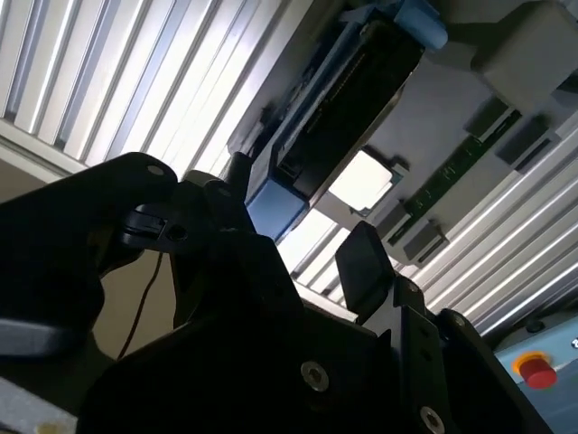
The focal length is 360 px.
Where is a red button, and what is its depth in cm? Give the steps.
Pixel: (538, 374)
Opposite edges: (526, 381), (549, 366)
Size in pixels = sqrt((549 - 526)**2 + (381 - 366)**2) = 27 px
Real size ~ 2.7 cm
Distance from the camera = focal length * real size / size in pixels = 360 * 2.7 / 27 = 36.0 cm
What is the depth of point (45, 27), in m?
0.252
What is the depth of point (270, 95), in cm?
26.8
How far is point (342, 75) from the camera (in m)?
0.125
